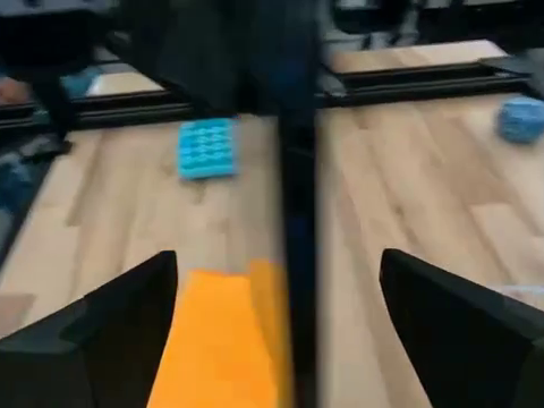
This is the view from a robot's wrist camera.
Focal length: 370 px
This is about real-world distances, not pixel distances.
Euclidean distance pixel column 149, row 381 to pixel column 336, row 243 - 33.6 centimeters
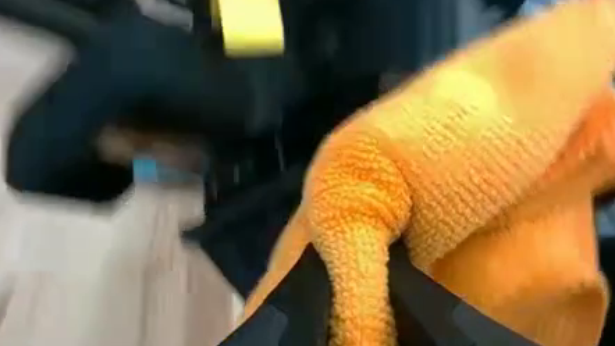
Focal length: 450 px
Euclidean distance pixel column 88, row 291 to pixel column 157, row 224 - 7.1 centimeters
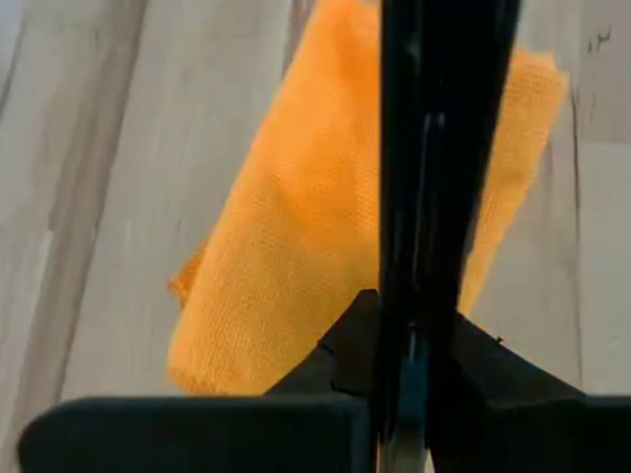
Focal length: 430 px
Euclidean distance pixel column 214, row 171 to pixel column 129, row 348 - 7.9 centimeters
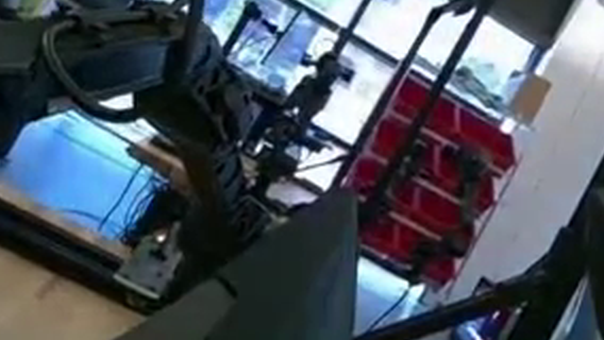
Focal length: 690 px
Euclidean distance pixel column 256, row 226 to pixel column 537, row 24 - 415.7 centimeters
